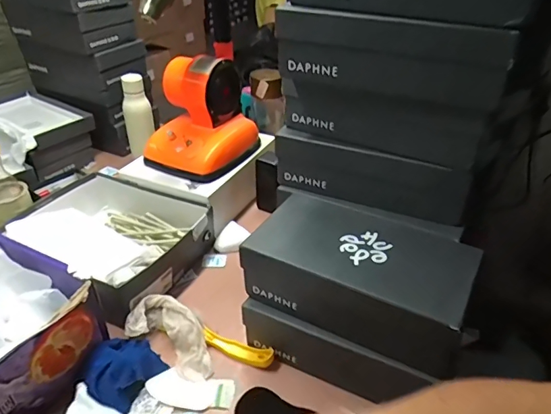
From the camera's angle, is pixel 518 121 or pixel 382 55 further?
pixel 518 121

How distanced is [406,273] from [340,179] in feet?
0.630

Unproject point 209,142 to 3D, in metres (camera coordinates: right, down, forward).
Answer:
(-0.133, -0.131, 0.926)

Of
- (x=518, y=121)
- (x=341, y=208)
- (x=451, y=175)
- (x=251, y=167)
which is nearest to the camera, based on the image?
(x=451, y=175)

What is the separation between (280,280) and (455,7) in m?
0.409

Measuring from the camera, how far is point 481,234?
108.0 centimetres

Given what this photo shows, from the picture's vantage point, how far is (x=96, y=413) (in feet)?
1.467

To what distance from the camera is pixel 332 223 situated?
0.680 m

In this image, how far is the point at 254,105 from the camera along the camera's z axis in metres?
1.124

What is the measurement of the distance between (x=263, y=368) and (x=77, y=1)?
0.847 m

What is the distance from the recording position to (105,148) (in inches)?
47.33

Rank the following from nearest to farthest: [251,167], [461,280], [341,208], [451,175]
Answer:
[461,280]
[451,175]
[341,208]
[251,167]

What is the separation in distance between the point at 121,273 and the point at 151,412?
21.4 cm

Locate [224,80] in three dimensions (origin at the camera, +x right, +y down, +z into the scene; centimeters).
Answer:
(-10.6, -26.1, 94.4)

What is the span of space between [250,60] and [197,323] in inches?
31.96

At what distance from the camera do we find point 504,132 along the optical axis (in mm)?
852

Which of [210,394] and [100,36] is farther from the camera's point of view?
[100,36]

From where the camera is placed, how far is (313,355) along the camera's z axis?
65.7 cm

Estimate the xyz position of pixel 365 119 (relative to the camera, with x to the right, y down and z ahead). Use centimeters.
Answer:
(12.6, -12.2, 63.7)

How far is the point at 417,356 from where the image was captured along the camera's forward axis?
561 mm

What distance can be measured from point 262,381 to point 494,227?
692 mm

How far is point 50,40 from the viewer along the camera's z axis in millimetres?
1107

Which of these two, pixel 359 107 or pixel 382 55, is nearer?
pixel 382 55
